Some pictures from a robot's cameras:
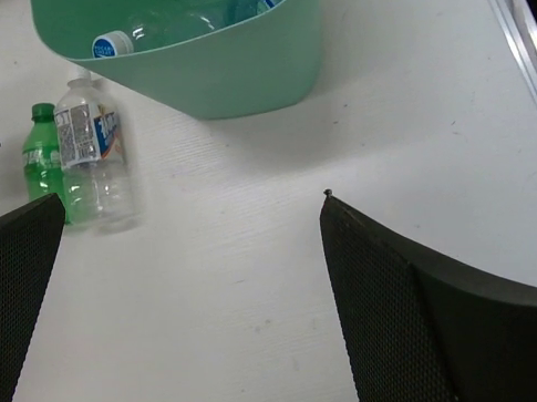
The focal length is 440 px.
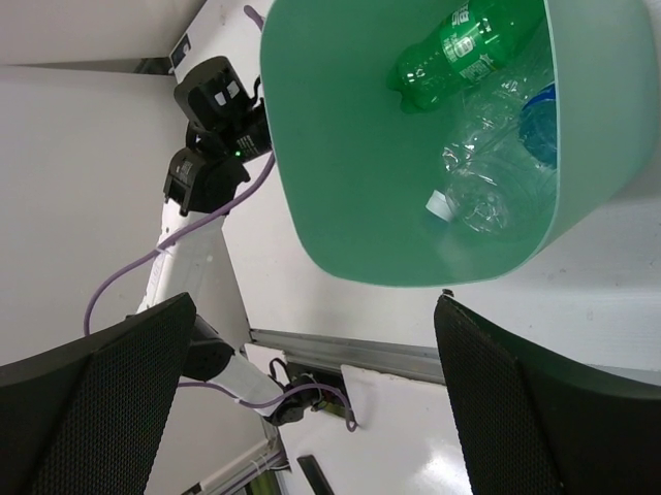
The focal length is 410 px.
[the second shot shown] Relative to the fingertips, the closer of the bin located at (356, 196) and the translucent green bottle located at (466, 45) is the bin.
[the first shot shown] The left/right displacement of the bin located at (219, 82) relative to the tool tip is 1.5 centimeters right.
